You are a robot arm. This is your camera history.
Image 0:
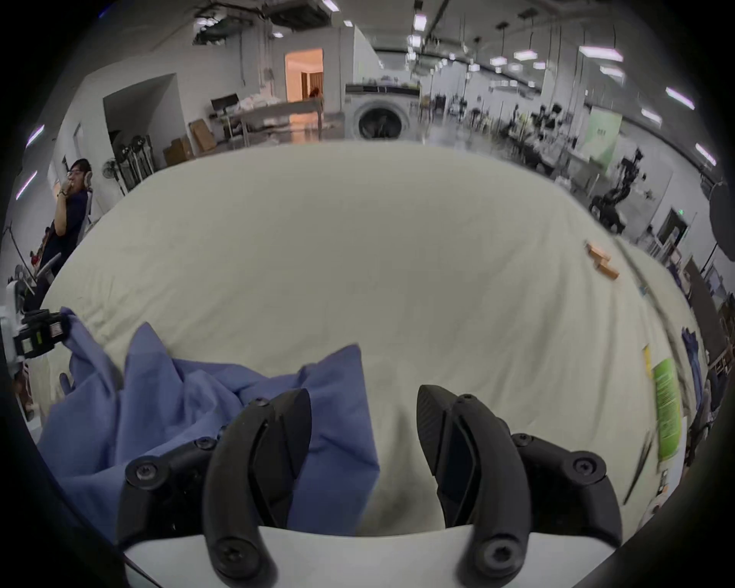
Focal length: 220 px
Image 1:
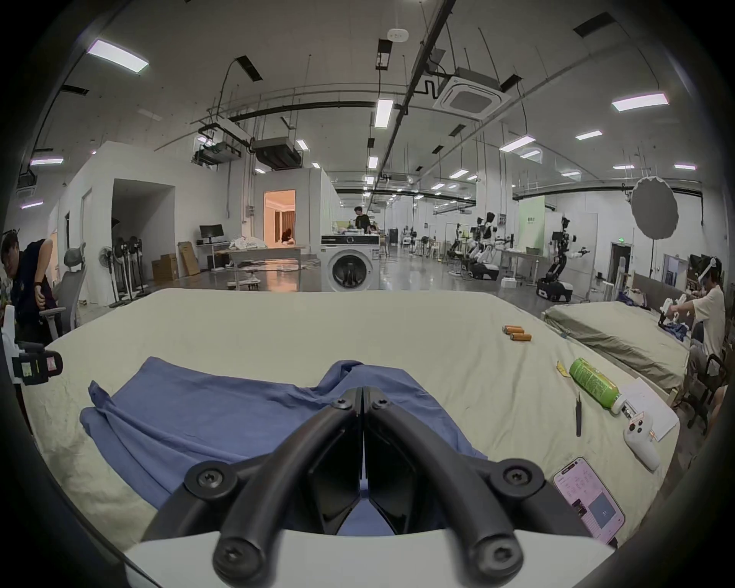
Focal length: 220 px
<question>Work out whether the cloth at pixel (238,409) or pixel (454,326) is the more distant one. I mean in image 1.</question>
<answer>Pixel (454,326).</answer>
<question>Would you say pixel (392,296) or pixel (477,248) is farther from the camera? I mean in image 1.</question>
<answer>Pixel (477,248).</answer>
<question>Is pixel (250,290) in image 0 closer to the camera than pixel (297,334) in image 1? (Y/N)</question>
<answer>Y.</answer>
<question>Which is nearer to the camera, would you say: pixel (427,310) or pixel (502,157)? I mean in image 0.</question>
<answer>Pixel (427,310).</answer>
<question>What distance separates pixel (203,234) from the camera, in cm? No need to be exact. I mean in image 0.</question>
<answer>27 centimeters.</answer>
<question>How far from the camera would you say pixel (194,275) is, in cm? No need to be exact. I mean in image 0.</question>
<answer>22 centimeters.</answer>
